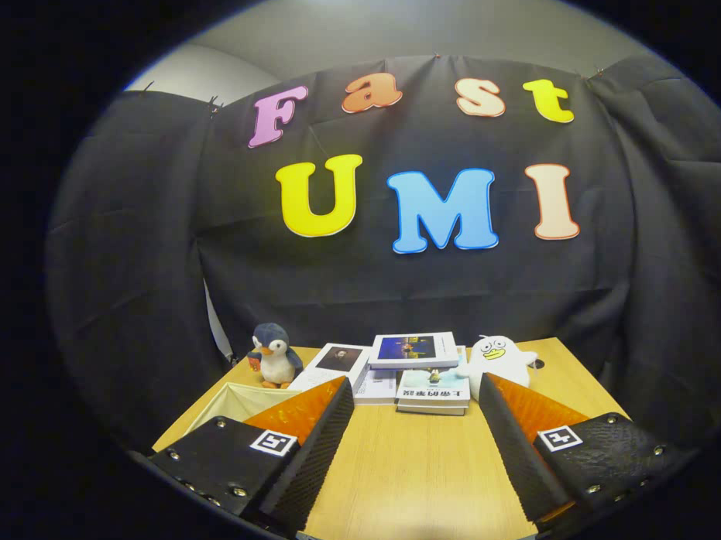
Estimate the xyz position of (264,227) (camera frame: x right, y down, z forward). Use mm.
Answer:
(-394, -193, 967)

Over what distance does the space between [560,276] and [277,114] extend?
1.364 metres

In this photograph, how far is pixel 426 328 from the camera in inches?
34.93

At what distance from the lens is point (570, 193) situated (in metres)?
0.617

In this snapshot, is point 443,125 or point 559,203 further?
point 443,125

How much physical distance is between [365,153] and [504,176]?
0.493 metres

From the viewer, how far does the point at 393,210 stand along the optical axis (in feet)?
2.734

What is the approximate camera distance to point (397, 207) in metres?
0.829

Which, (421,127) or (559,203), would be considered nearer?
(559,203)

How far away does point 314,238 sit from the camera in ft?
3.040

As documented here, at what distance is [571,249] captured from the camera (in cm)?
64.7

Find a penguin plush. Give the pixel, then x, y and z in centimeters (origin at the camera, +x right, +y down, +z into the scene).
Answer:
[272,355], at (-25.5, 26.1, 63.9)

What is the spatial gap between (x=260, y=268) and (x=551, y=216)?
112.3cm

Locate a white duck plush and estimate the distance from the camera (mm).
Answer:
[499,363], 467 mm

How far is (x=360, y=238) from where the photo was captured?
34.81 inches

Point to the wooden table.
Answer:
[407, 473]

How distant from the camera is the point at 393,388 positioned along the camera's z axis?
58.1cm

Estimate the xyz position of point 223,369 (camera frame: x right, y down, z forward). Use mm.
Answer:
(-750, 563, 1096)

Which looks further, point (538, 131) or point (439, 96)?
point (439, 96)

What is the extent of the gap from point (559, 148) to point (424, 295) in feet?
2.668
